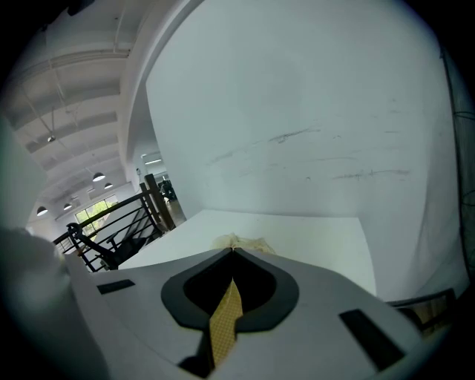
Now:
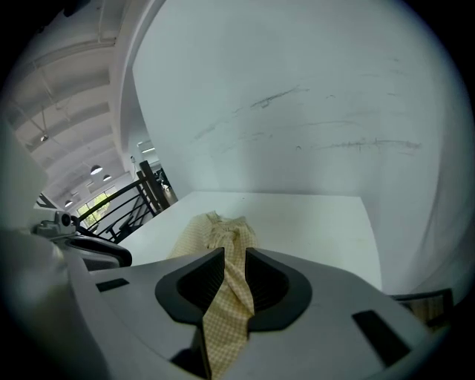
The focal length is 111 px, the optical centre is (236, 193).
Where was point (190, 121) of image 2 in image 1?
[207, 145]
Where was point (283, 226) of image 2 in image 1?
[296, 245]
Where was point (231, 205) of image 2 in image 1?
[246, 226]
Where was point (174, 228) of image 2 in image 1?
[191, 247]
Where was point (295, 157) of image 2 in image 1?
[305, 186]
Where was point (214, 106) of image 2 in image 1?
[233, 136]
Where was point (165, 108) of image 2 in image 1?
[181, 129]
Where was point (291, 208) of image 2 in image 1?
[301, 229]
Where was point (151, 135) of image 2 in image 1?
[162, 151]
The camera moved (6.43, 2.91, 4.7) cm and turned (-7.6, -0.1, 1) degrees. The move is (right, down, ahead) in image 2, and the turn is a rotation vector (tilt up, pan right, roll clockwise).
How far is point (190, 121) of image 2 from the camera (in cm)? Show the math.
Same point in image 1: (207, 145)
Lens distortion: too large to triangulate
Estimated depth ~ 44.2 cm
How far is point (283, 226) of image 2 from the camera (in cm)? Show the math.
Same point in image 1: (296, 245)
Lens distortion: too large to triangulate
Estimated depth ~ 24.5 cm
